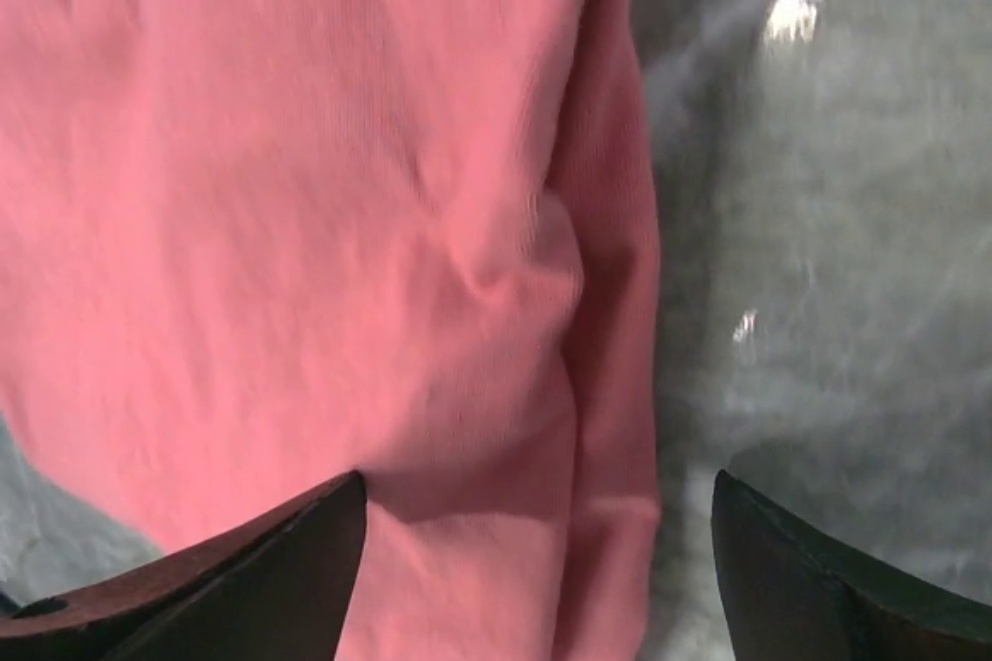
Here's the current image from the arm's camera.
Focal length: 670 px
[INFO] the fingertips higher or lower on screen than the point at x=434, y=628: higher
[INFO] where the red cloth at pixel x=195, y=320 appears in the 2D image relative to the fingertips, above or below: above
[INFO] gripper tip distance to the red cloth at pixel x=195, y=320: 0.12 m
